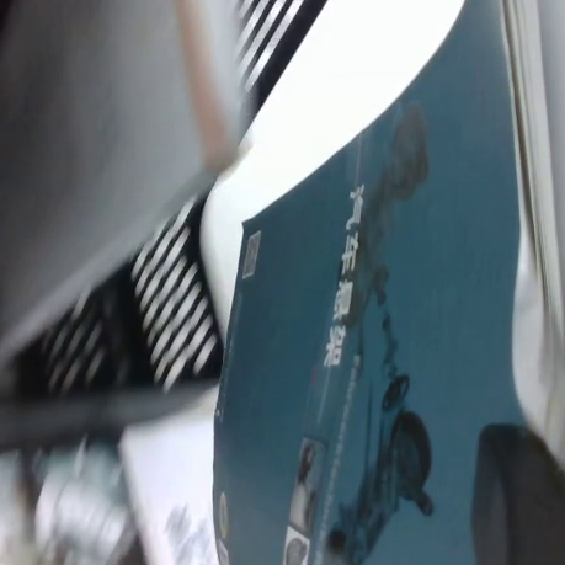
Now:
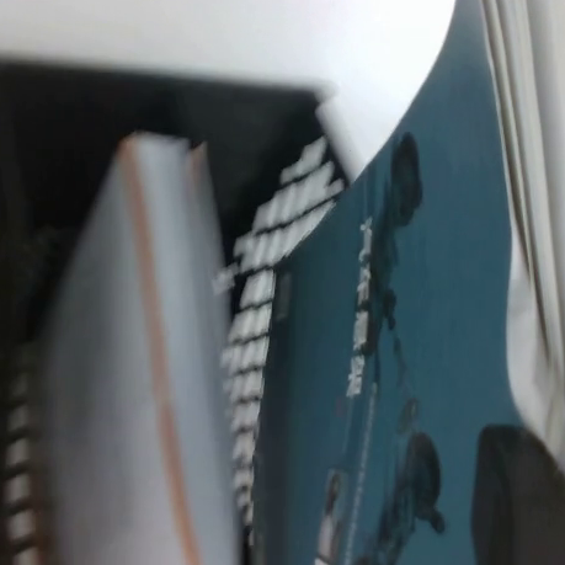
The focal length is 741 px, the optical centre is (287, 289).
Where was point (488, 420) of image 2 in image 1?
on the gripper
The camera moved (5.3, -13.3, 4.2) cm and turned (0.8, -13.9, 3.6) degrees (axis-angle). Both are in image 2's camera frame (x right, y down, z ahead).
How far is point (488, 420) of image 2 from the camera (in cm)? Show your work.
Same point in image 1: it moves with the camera, so can't triangulate
Depth by eye ≈ 10.3 cm
